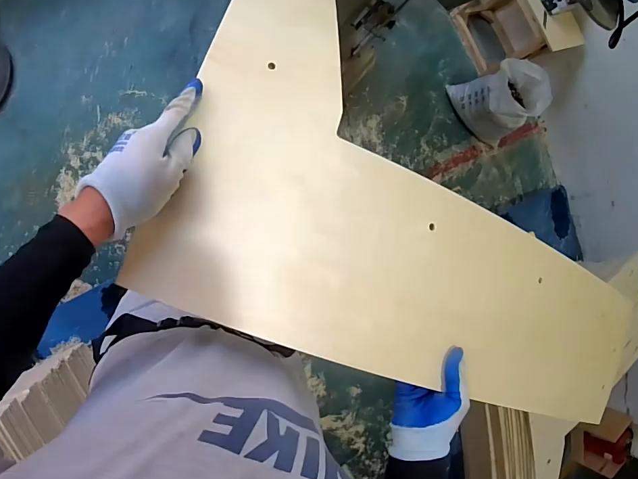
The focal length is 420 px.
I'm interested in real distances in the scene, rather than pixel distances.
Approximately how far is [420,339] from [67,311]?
1262 mm

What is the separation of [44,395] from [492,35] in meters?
2.350

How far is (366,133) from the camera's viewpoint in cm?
157.5

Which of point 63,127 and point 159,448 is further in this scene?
point 63,127

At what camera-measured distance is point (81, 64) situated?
4.002 ft

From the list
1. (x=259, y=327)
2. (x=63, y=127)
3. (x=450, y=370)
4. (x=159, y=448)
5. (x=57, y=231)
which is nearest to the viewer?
(x=159, y=448)

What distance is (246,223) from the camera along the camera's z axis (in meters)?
0.390

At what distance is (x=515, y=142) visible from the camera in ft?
5.981

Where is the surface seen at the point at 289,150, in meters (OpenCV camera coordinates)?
(-0.028, -0.088, 0.408)

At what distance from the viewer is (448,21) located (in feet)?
5.696

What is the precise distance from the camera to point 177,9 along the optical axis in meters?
1.368

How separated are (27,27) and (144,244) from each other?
1.452 metres

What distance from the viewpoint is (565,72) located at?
162.6 cm

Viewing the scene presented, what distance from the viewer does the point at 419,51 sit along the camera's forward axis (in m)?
1.650

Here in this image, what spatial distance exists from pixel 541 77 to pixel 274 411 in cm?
159.2

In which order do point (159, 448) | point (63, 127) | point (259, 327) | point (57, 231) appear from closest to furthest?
point (159, 448) < point (57, 231) < point (259, 327) < point (63, 127)

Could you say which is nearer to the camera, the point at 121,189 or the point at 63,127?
the point at 121,189

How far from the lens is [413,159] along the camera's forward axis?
163.8 centimetres

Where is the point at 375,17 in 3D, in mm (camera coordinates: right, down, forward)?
(199, -639, 1091)

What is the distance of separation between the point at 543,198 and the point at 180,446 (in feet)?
6.420

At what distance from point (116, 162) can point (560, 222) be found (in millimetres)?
1976

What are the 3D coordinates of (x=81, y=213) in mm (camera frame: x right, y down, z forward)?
(-196, -21, 304)
